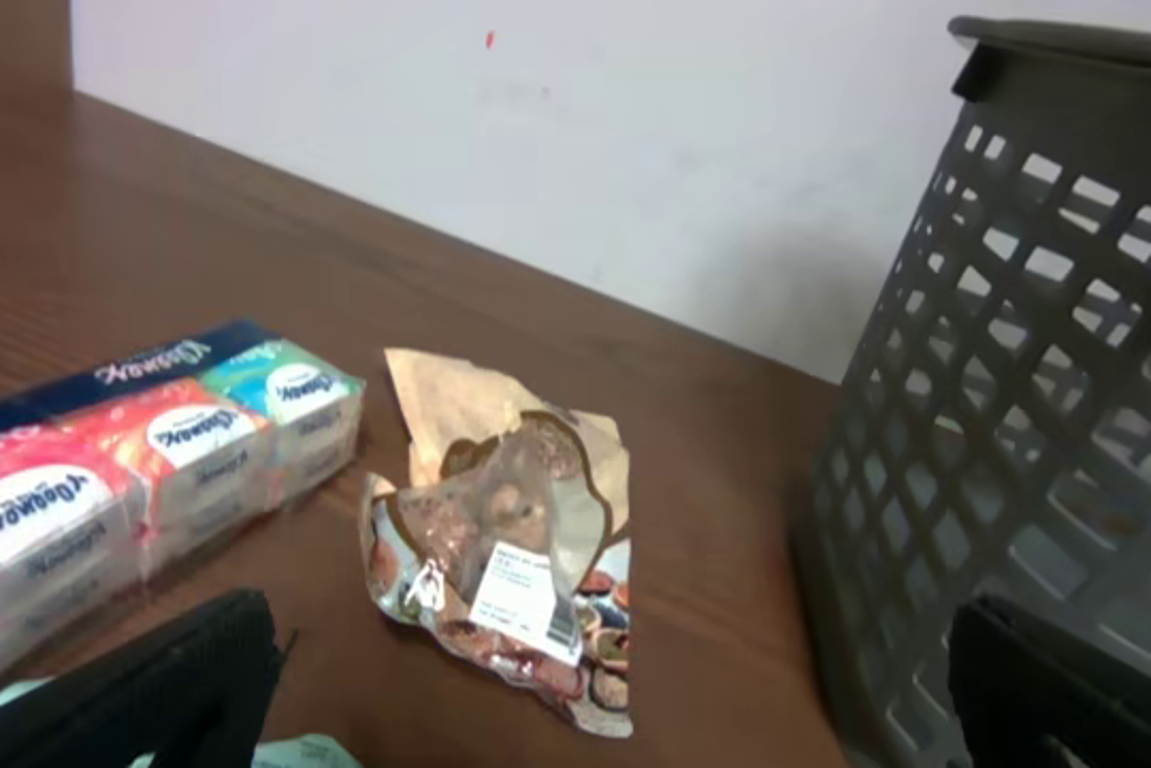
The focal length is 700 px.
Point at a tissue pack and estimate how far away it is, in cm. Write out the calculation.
Pixel: (118, 457)
Edges: (36, 387), (154, 575)
Apparent size = √((154 - 36)² + (575 - 387)²) = 222 px
Real size ≈ 7.9 cm
Depth = focal length × real size / apparent size = 700 × 7.9 / 222 = 24.9 cm
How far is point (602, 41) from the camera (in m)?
0.53
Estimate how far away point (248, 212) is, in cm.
53.5
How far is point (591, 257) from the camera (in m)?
0.61
